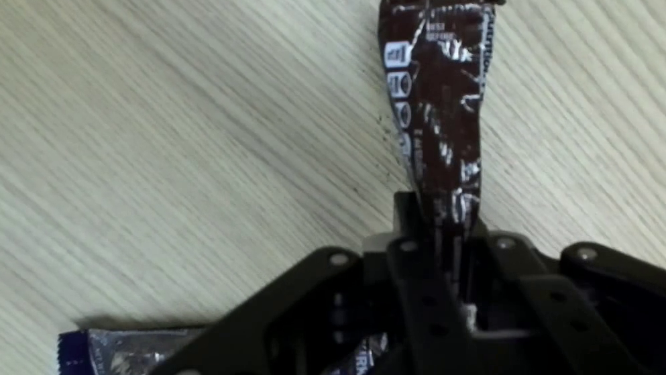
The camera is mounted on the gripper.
### What distance separates the shiny dark brown wrapper at (x=440, y=97) from the camera?
a) 25.0 cm b) 13.0 cm
b

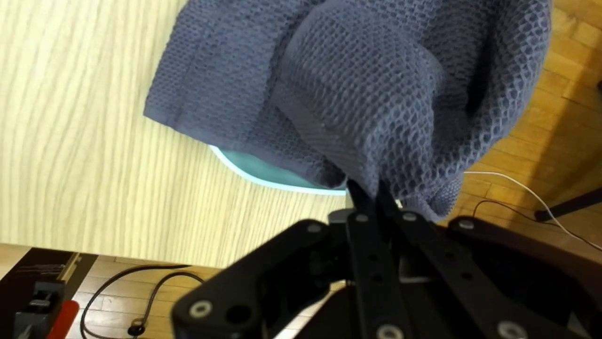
### What distance separates the surface at (x=203, y=197) from the camera?
a) 9.4 cm b) 15.7 cm c) 26.3 cm d) 44.1 cm
c

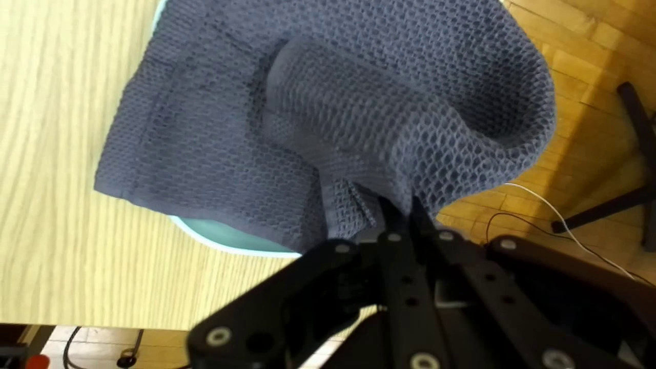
### What distance separates the surface at (x=624, y=56) from the camera?
a) 117.9 cm b) 68.4 cm
a

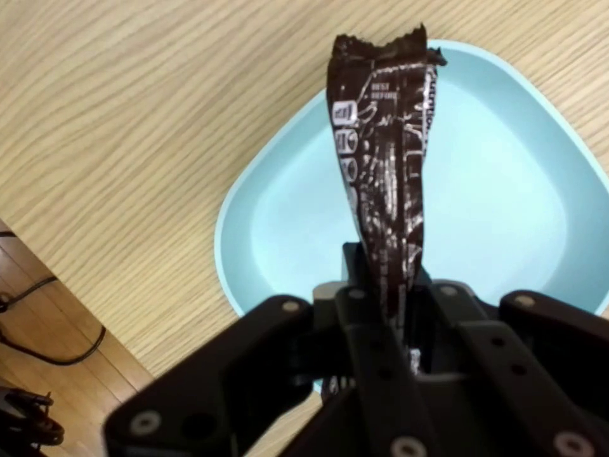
### What distance separates the dark brown wrapped bar at (x=384, y=139) from the camera?
a) 5.9 cm b) 28.4 cm c) 12.9 cm
c

